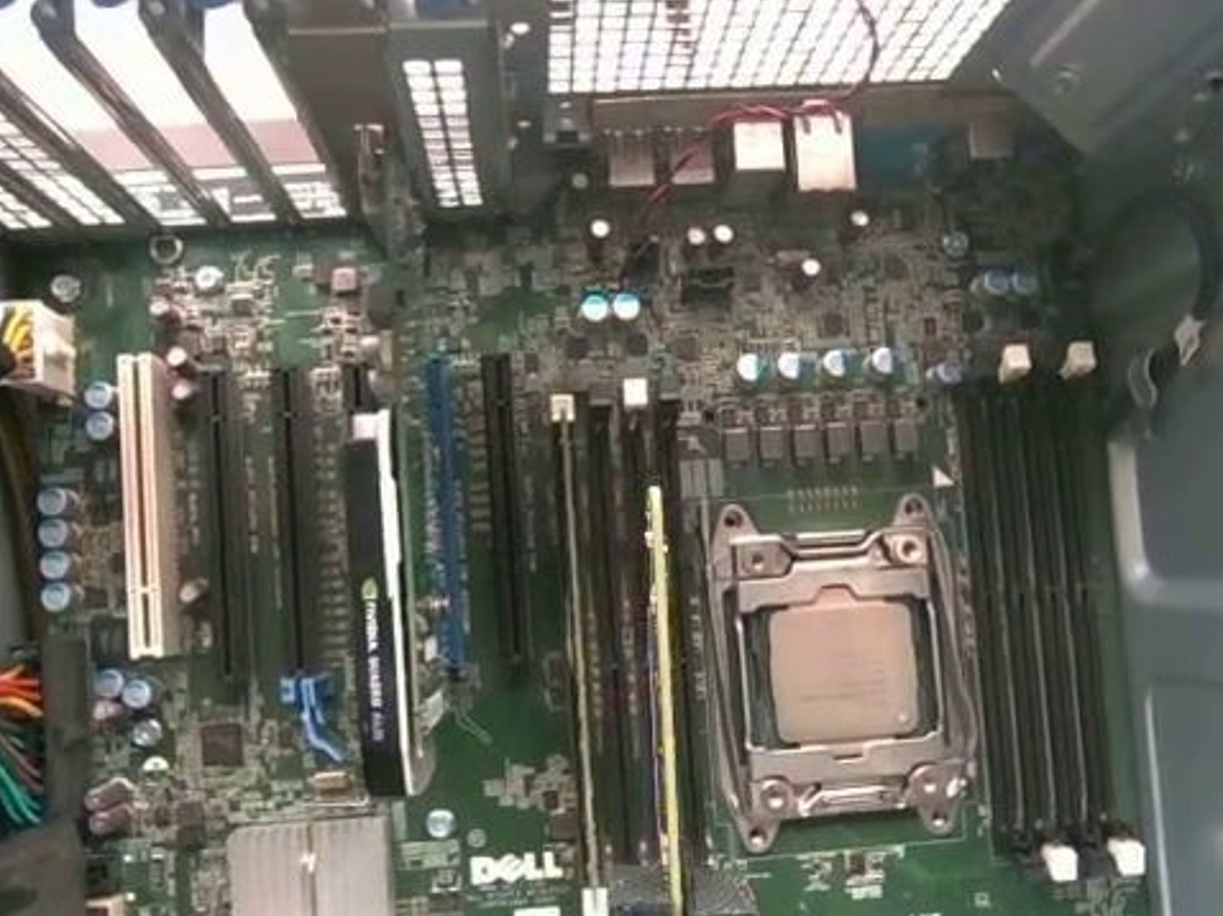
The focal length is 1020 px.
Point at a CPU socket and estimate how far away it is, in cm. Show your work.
Pixel: (840, 689)
Edge pixels: (830, 533), (851, 811)
Size in pixels = sqrt((851 - 830)^2 + (811 - 533)^2) = 279 px
True size: about 8.2 cm
Distance from the camera = focal length * true size / size in pixels = 1020 * 8.2 / 279 = 30.0 cm
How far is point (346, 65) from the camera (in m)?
0.21
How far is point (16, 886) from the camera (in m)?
0.23
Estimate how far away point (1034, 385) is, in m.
0.31
